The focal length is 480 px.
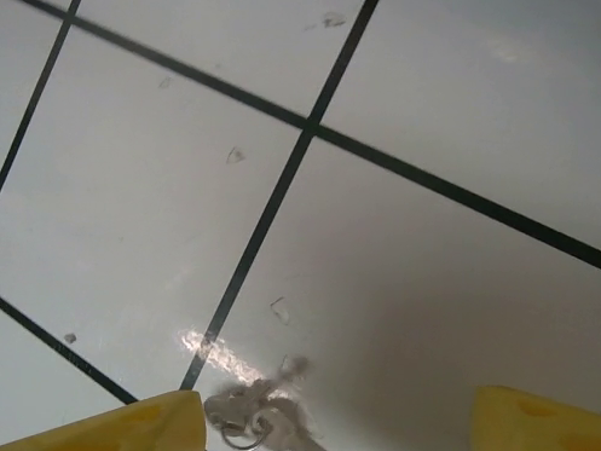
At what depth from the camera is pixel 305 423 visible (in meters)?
0.130

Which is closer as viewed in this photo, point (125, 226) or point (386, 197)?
point (386, 197)

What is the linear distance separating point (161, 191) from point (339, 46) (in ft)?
0.227

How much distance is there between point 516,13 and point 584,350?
3.33 inches

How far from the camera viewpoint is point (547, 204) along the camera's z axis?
11.3 centimetres

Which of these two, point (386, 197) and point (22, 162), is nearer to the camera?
point (386, 197)

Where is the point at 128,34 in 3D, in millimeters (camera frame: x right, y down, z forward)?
(-56, -62, 160)

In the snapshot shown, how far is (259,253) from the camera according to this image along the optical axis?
138 millimetres

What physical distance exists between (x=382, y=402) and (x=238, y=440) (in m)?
0.044

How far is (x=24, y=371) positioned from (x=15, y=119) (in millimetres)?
88

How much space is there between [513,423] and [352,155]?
0.263 ft

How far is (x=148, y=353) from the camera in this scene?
0.488ft

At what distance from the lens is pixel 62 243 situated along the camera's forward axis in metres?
0.163

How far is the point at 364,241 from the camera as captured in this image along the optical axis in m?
0.128

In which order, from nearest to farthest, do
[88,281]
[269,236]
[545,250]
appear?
1. [545,250]
2. [269,236]
3. [88,281]

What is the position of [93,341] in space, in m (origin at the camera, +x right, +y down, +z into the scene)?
(-0.066, 0.037, 0.156)

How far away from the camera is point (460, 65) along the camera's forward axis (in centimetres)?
12.3

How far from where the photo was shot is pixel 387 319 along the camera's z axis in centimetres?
12.5

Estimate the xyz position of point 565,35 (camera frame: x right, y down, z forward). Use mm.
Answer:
(65, -47, 114)

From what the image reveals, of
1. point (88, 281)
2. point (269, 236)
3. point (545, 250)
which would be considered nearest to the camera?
point (545, 250)

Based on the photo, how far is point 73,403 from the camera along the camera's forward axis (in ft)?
0.515

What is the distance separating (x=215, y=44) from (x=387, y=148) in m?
0.063

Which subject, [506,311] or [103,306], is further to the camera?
[103,306]
